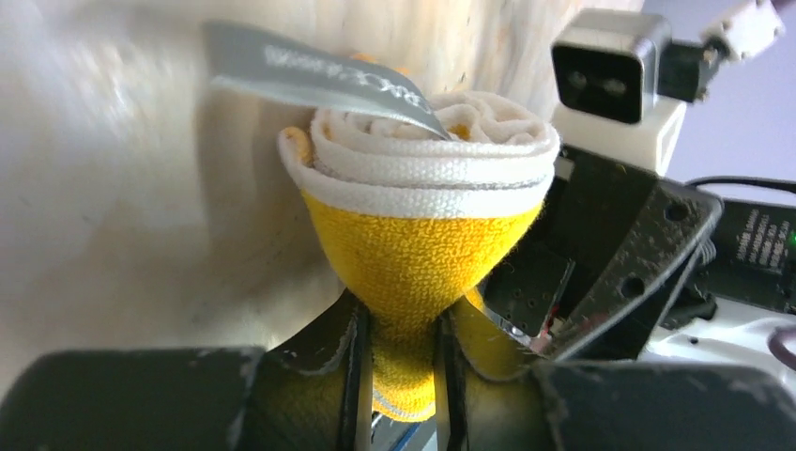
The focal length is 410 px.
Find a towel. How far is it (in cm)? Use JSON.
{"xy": [423, 204], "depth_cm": 8.1}
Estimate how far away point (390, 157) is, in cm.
8.0
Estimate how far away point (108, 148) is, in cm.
7.2
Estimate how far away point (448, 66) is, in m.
0.165
